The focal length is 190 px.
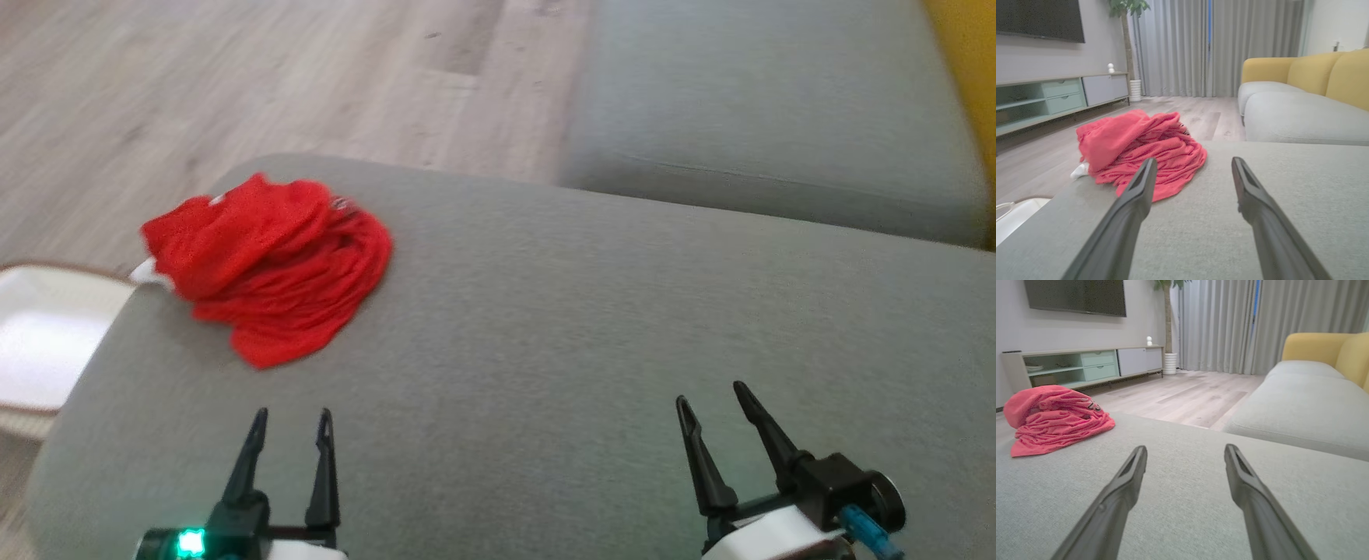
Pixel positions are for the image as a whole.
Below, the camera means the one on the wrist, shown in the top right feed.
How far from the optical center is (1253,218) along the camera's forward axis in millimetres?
82

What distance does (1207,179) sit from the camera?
0.32 m

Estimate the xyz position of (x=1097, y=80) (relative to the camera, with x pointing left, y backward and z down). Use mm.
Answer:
(998, -2331, -702)

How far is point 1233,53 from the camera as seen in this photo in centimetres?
343.9

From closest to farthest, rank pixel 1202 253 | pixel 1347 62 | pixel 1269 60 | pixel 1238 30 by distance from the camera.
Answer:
pixel 1202 253
pixel 1347 62
pixel 1269 60
pixel 1238 30

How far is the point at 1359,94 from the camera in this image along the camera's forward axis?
104.2cm

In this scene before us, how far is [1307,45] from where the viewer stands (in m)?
2.74

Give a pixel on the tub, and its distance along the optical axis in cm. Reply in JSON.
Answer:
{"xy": [1003, 229], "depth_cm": 61.9}

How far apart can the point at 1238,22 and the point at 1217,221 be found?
3803 mm

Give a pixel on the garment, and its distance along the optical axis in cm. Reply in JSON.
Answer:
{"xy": [1138, 150], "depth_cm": 30.2}

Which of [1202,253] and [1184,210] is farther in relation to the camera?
[1184,210]

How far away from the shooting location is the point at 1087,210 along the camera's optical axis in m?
0.28

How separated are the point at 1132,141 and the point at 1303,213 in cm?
26.1

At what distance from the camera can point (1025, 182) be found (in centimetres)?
107.8

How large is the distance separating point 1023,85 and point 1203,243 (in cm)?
218.2

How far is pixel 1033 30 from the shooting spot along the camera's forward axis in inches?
72.83

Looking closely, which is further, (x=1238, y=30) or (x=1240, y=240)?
(x=1238, y=30)

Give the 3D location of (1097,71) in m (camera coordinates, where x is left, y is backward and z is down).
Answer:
(1.212, -2.831, -0.987)

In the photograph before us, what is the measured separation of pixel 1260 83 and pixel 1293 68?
52.1 cm
